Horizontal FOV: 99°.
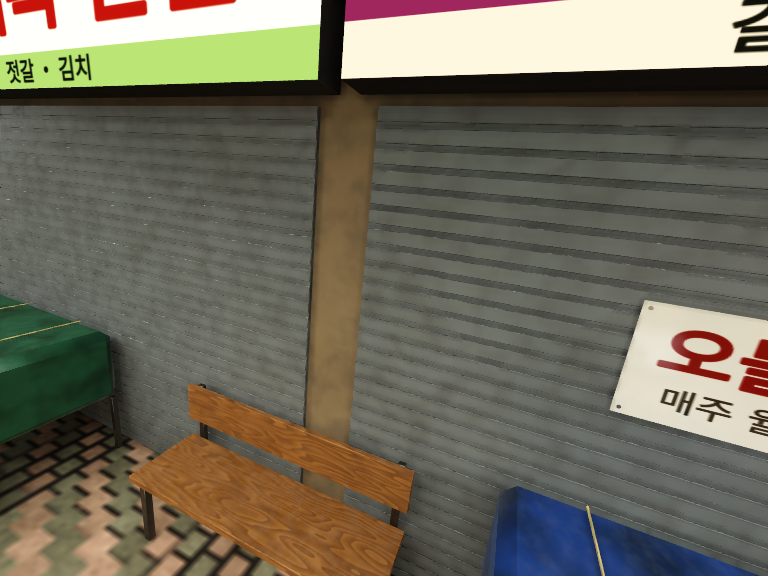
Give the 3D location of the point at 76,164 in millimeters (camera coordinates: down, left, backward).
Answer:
(-832, 2071, -2214)

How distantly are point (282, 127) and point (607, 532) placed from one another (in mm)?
2150

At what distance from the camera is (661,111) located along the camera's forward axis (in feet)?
3.452

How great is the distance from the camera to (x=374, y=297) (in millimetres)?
1582

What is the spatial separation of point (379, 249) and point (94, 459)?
107.83 inches

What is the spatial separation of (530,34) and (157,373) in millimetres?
2827

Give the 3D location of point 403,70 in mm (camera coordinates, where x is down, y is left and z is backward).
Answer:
(-777, -70, -1175)

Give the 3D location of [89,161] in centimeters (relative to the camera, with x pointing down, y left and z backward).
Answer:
(-83.5, 194.4, -217.0)

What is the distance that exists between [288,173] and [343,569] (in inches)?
73.17

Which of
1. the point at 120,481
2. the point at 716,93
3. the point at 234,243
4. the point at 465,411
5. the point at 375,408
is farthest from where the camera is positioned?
the point at 120,481

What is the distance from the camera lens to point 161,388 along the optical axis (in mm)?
2378

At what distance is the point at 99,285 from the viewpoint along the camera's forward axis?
240.0 centimetres

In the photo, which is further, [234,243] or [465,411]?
[234,243]

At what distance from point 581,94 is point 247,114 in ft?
4.797

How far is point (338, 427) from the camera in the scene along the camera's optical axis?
6.086ft

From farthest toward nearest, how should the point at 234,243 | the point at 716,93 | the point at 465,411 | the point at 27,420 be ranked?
the point at 27,420, the point at 234,243, the point at 465,411, the point at 716,93

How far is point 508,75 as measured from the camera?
106.6cm

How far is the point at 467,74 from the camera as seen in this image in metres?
1.102

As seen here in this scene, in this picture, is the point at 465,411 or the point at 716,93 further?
the point at 465,411

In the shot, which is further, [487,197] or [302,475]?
[302,475]

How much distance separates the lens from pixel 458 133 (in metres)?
1.289

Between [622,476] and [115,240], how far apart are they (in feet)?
10.249

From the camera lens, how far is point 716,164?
1035 mm
